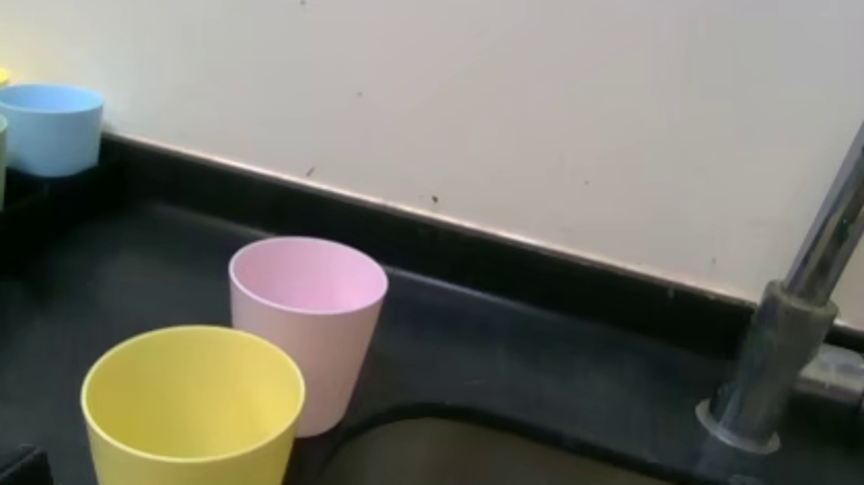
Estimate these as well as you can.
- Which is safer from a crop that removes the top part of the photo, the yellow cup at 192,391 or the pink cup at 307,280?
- The yellow cup.
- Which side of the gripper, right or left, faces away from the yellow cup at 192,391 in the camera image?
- Right.
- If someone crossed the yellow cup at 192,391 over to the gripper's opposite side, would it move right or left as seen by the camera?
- Right.
